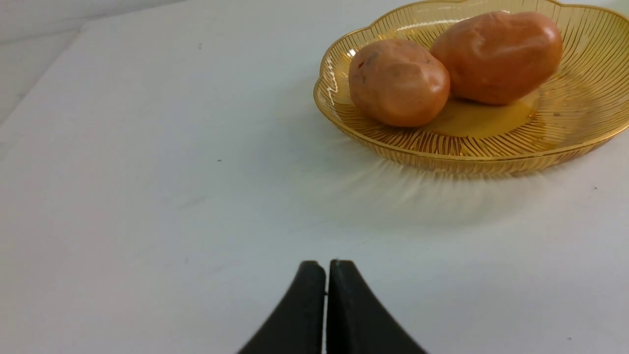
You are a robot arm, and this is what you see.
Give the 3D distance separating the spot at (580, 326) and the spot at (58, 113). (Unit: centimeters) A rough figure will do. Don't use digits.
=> fifty centimetres
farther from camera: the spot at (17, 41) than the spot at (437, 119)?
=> yes
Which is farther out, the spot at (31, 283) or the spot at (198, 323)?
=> the spot at (31, 283)
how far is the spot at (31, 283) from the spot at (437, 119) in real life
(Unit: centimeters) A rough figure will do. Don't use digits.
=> thirty-one centimetres
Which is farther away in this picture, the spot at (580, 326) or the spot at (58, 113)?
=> the spot at (58, 113)
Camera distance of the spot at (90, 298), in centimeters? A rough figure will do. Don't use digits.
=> twenty-eight centimetres
